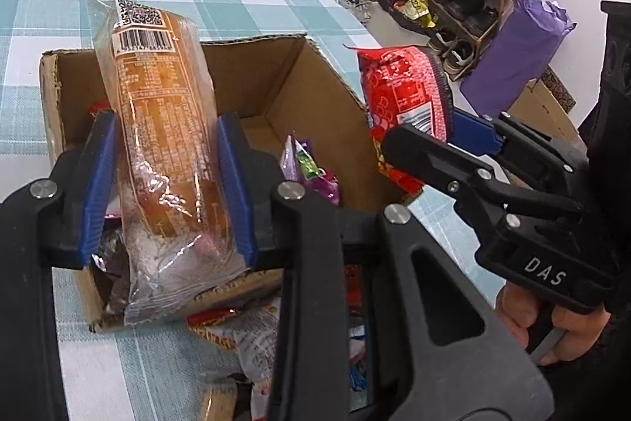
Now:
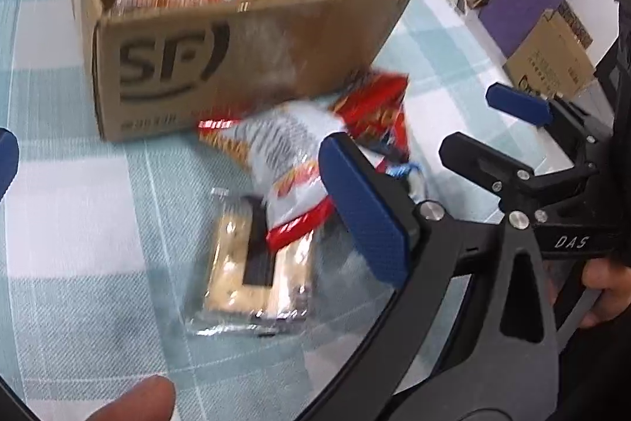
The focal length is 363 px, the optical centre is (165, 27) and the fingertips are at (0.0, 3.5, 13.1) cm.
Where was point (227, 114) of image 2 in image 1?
[215, 316]
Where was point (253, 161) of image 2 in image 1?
[240, 354]
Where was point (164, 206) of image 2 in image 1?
[155, 388]
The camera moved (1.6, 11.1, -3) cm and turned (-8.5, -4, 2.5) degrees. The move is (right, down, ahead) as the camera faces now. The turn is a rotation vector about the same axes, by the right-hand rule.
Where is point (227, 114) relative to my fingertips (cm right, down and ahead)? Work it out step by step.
Same point in image 1: (215, 316)
Lens distortion: too large to triangulate
Depth by eye ~ 26.5 cm
Right of the camera ~ 4.6 cm
Down from the camera ~ 6.6 cm
From the fingertips = (right, down, depth) - fingertips = (4.6, 6.6, 26.5) - (0.0, 3.5, 13.1) = (4.6, 3.1, 13.4) cm
If I closed now, would that point be between the fingertips? no
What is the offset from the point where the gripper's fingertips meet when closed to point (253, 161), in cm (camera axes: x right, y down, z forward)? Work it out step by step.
Same point in image 1: (240, 354)
Lens distortion: too large to triangulate
Depth by eye ~ 22.9 cm
Right of the camera ~ 6.0 cm
Down from the camera ~ 9.1 cm
From the fingertips = (right, down, depth) - fingertips = (6.0, 9.1, 22.9) - (0.0, 3.5, 13.1) = (6.0, 5.6, 9.8) cm
If I closed now, would that point be between the fingertips? no
